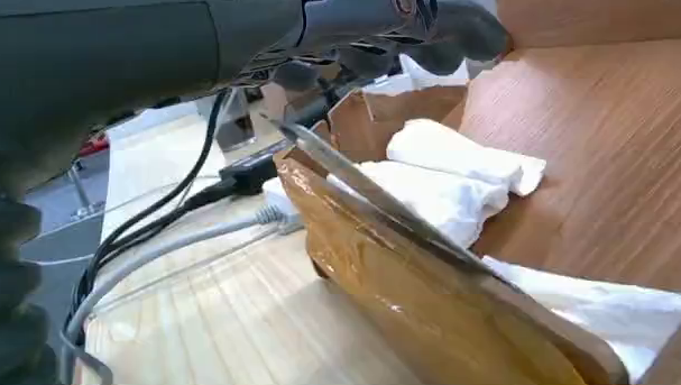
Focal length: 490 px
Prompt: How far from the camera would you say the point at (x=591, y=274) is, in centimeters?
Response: about 12.9 cm

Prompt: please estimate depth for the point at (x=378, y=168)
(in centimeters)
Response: about 22.6 cm

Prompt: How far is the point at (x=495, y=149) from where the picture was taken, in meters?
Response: about 0.191 m

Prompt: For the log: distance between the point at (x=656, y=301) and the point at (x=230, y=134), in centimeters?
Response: about 61.7 cm

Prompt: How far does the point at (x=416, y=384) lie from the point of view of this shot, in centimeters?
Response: about 16.7 cm

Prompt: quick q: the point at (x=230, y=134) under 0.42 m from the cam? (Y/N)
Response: N

